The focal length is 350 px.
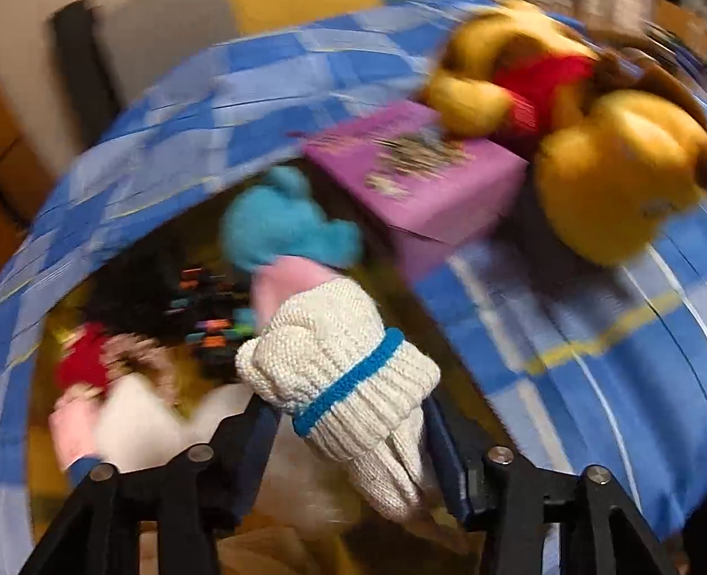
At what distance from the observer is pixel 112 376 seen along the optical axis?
7.41 inches

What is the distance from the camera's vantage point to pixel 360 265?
180 millimetres

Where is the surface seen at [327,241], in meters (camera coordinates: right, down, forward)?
(-0.014, -0.024, 0.180)

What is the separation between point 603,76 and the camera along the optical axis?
141mm

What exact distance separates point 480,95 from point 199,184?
0.956ft

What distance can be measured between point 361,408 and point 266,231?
127mm

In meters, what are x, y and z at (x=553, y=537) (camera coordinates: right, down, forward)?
(0.095, 0.116, 0.110)

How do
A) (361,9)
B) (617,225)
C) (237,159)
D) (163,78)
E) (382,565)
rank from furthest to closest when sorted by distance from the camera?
(361,9) > (163,78) > (237,159) > (617,225) > (382,565)

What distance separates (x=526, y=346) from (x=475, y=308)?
38 millimetres

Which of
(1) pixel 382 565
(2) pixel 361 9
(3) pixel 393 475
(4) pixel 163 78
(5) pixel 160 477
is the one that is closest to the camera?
(5) pixel 160 477

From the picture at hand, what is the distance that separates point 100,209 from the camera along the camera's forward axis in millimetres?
385

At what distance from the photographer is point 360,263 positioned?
181 millimetres

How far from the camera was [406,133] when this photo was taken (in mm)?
210

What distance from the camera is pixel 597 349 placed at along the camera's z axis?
0.16 m

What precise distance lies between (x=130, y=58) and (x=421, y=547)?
3.575 feet

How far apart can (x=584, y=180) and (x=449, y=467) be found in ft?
0.55

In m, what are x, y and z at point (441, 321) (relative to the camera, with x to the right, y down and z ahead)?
(0.050, 0.019, 0.193)

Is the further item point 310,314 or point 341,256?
point 341,256

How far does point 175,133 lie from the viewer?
0.44m

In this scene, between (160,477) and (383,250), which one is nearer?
(160,477)

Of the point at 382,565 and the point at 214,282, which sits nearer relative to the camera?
the point at 382,565

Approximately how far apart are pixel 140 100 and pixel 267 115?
0.43m

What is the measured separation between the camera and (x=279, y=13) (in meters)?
0.67
